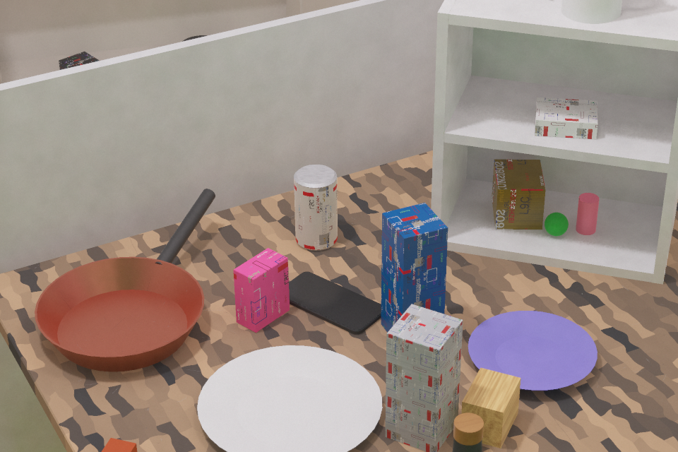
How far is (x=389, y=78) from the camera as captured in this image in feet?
7.973

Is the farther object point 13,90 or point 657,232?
point 657,232

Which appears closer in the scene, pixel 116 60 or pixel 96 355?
pixel 96 355

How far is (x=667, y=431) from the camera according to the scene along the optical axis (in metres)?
1.883

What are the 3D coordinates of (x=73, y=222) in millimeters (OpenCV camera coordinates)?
(-418, -6, 2267)

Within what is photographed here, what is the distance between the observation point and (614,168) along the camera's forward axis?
229.6 centimetres

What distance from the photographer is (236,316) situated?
207.8cm

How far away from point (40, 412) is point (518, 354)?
867 millimetres

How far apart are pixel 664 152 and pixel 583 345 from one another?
12.11 inches

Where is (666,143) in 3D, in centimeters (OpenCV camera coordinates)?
(47.7, -12.1, 209.7)

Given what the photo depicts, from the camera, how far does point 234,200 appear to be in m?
2.399

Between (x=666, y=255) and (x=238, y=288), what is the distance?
2.082 feet

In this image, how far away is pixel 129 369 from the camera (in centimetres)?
199.3

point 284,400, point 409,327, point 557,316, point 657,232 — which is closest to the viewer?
point 409,327

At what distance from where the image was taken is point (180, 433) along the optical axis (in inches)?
74.23

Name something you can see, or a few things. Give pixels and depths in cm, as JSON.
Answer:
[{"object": "can", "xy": [316, 207], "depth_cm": 219.0}]

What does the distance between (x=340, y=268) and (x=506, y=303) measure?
26.0 centimetres

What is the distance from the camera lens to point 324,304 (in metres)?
2.108
